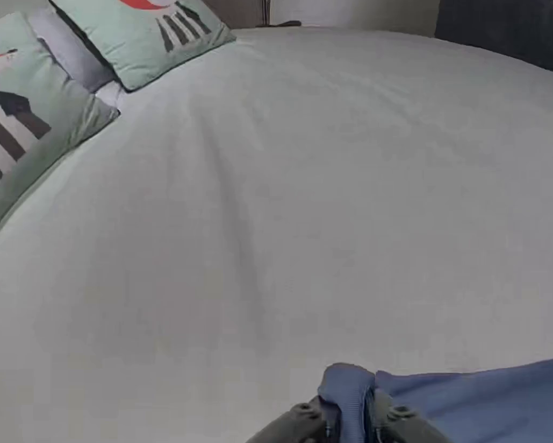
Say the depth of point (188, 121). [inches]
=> Roughly 16.1 inches from the viewpoint.
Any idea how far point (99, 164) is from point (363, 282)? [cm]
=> Roughly 36.5 centimetres.
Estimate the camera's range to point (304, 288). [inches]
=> 7.6 inches, roughly.
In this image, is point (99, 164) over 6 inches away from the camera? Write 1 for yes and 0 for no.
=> 1
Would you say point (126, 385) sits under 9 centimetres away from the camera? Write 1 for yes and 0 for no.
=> 0
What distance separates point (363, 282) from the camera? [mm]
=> Maybe 188 millimetres.
